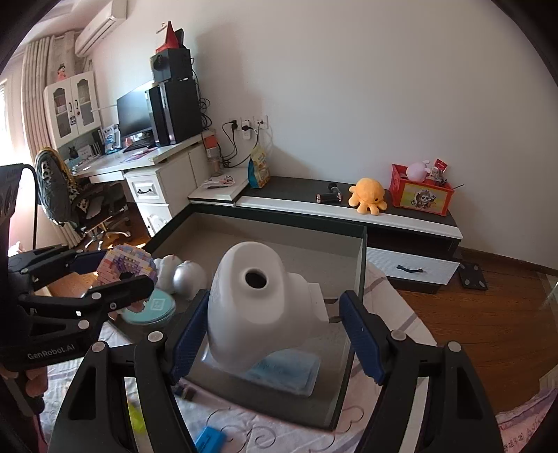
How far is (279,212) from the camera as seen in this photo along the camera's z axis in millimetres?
299

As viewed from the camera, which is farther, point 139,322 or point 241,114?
point 241,114

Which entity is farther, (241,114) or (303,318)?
(241,114)

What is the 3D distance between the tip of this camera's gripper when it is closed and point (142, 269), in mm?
107

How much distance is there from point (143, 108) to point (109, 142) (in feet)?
2.715

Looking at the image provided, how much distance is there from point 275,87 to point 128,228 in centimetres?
178.3

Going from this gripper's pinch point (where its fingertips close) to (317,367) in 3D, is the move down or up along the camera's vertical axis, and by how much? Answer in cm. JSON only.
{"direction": "down", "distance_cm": 5.6}

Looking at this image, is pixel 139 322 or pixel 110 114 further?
pixel 110 114

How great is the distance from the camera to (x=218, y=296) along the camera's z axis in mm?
75

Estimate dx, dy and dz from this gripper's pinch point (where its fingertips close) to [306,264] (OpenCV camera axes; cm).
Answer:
(4.3, -0.1, 16.4)

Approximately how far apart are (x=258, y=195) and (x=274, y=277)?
1.083 meters

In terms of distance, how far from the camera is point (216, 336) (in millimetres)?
79

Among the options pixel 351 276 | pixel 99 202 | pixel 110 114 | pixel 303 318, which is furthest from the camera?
pixel 110 114

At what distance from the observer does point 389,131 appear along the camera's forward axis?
0.940 meters

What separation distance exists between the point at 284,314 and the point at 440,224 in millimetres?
1131

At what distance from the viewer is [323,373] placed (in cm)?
17.5

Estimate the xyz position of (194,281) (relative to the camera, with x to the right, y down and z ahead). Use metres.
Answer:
(-0.093, 0.049, 0.235)

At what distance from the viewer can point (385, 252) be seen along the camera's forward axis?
3.115 ft

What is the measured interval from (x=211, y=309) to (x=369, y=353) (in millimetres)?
65

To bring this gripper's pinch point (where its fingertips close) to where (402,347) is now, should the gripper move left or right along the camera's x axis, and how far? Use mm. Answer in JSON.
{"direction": "right", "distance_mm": 46}

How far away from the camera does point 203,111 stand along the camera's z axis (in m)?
1.178

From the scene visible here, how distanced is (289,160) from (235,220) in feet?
3.369

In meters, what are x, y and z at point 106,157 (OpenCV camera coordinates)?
(-1.471, -0.711, 1.352)

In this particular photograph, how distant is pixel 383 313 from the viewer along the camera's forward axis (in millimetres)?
220

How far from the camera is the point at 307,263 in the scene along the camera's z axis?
295mm

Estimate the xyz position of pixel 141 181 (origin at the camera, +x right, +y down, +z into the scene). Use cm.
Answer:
(-70.9, -30.5, 95.4)

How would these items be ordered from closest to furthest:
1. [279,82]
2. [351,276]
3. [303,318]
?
[303,318], [351,276], [279,82]
